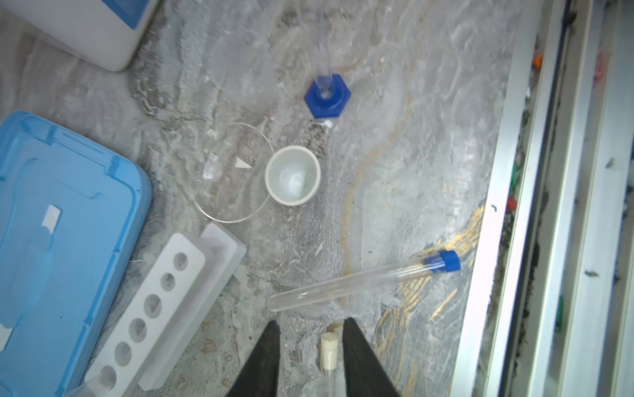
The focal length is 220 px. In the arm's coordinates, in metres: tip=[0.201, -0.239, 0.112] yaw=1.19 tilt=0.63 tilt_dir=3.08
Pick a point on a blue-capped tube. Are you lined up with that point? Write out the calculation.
Blue-capped tube: pixel (360, 283)
Where the gripper would land, going straight down: (335, 281)
Offset right in the image ≈ 0.022 m
Offset up in the image ≈ 0.000 m
Image right, in the arm's axes = (cos(yaw), sin(yaw)) = (cos(1.19), sin(1.19)) = (0.372, 0.928)
Image up, in the arm's axes = (-sin(yaw), cos(yaw)) = (-0.928, 0.372)
Move = offset right × image right + offset up × image up = 0.022 × (0.372, 0.928) + 0.000 × (-0.928, 0.372) = (0.008, 0.020) m
Target = tip + move = (0.201, -0.239) + (0.008, 0.020) = (0.209, -0.219) m
Length of the move = √(0.008² + 0.020²) = 0.022 m
Lined up (within 0.02 m)? 0.022 ≥ 0.02, so no
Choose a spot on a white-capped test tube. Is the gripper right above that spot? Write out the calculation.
White-capped test tube: pixel (328, 350)
Where the gripper would land, going straight down: (335, 281)
Offset right in the image ≈ -0.005 m
Offset up in the image ≈ -0.048 m
Image right, in the arm's axes = (cos(yaw), sin(yaw)) = (cos(1.19), sin(1.19)) = (0.372, 0.928)
Image up, in the arm's axes = (-sin(yaw), cos(yaw)) = (-0.928, 0.372)
Move = offset right × image right + offset up × image up = -0.005 × (0.372, 0.928) + (-0.048) × (-0.928, 0.372) = (0.043, -0.022) m
Target = tip + move = (0.201, -0.239) + (0.043, -0.022) = (0.244, -0.261) m
Length of the move = √(0.043² + (-0.022)²) = 0.048 m
Lined up (within 0.02 m)? 0.048 ≥ 0.02, so no
